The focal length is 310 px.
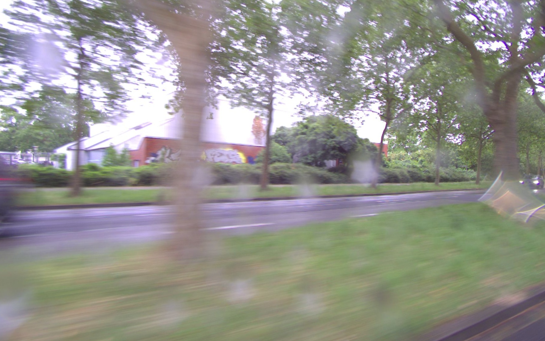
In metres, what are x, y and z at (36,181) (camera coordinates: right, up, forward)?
(-5.14, -0.23, 6.79)

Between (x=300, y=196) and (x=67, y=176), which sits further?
(x=300, y=196)

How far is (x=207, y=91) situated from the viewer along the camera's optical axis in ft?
12.5

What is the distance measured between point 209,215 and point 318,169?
28.6m

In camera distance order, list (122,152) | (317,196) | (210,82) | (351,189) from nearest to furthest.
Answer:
(210,82) → (317,196) → (351,189) → (122,152)

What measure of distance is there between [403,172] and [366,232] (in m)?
36.4

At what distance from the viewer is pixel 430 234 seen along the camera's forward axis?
5907mm

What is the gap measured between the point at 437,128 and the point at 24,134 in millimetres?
76914

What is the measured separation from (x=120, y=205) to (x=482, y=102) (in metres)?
13.6

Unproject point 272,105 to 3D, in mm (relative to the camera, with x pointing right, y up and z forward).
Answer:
(33, 4013, 20011)

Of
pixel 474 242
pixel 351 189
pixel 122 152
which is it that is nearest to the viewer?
pixel 474 242

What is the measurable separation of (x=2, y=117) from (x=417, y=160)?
282 feet

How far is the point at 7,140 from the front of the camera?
70216mm

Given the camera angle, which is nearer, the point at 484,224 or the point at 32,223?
the point at 32,223

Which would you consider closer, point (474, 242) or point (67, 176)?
point (474, 242)

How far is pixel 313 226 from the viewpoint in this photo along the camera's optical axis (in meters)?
7.02

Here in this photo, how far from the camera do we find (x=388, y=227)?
6653 mm

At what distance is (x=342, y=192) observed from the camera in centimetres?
2089

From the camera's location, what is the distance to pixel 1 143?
70.1 m

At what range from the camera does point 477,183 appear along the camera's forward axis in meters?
34.9

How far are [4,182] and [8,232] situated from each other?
44.6 inches

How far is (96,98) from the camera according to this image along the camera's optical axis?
17.9 meters

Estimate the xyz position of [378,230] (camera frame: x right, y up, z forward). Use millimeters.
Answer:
(2301, -1249, 6724)
